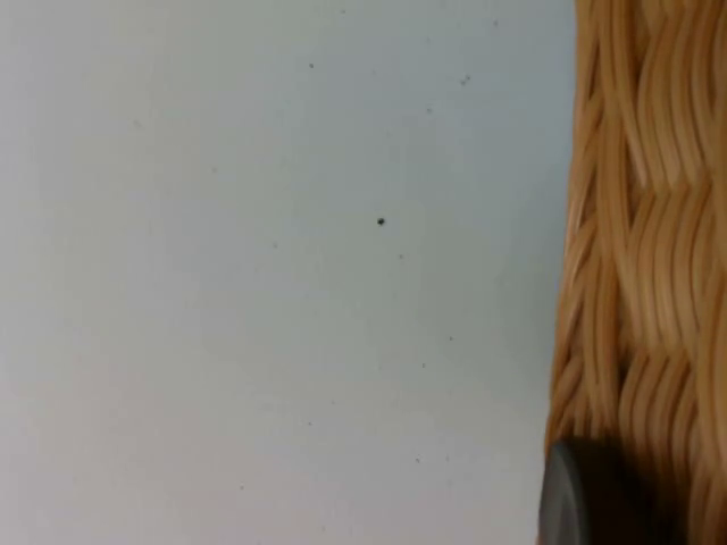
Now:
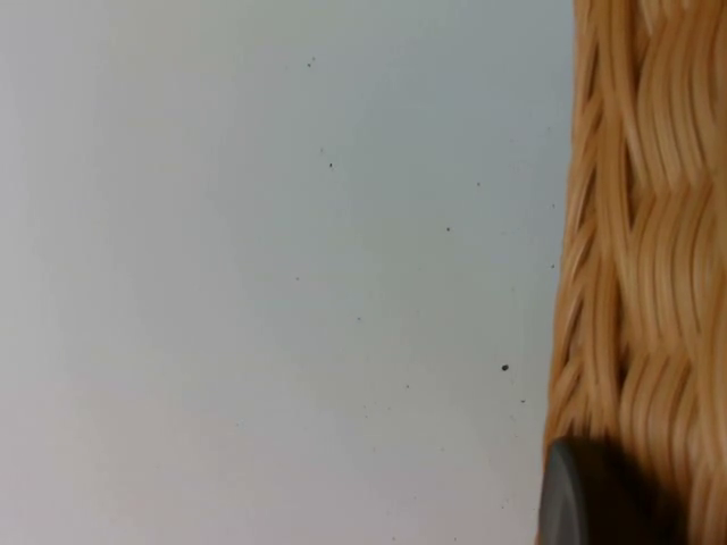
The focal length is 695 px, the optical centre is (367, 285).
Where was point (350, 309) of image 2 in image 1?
[208, 156]
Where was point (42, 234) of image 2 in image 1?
out of view
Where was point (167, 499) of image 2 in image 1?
[4, 372]
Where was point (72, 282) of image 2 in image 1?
out of view
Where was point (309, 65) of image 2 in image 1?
out of view
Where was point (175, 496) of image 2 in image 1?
[13, 369]
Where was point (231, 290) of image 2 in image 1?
[61, 135]
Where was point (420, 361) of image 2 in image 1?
[291, 213]
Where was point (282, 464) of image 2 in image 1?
[138, 329]
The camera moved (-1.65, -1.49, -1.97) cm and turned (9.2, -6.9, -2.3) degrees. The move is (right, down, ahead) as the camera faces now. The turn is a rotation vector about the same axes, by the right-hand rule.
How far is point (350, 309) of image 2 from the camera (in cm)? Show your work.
Same point in image 1: (208, 156)
Lens distortion: small
Without the rotation = (208, 156) rotated by (-9.2, 6.9, 2.3) degrees = (299, 266)
Disparity in x = 299 - 350 = -51 px
Pixels from centre = 299 - 367 = -68 px
Depth = (focal length * move right - pixels from centre * move ahead) / disparity = (695 * (-1.65) - (-68) * (-1.97)) / (-51) = (-1146.75 - 133.96) / (-51) = -1280.71 / (-51) = 25.1 cm
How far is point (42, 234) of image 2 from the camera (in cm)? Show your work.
Same point in image 1: out of view, so can't triangulate
Depth: about 23.3 cm
